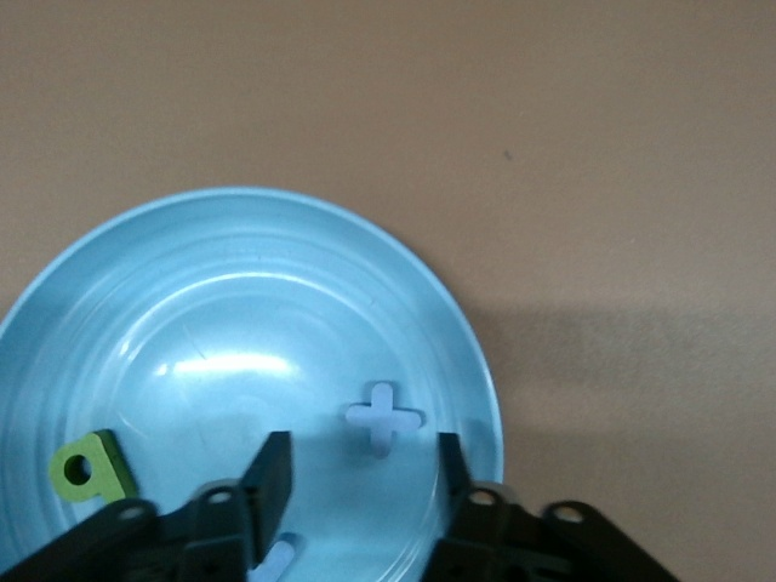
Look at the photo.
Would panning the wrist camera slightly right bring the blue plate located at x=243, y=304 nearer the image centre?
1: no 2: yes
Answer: 1
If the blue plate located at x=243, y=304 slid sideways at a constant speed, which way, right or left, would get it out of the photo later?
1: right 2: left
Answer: 1
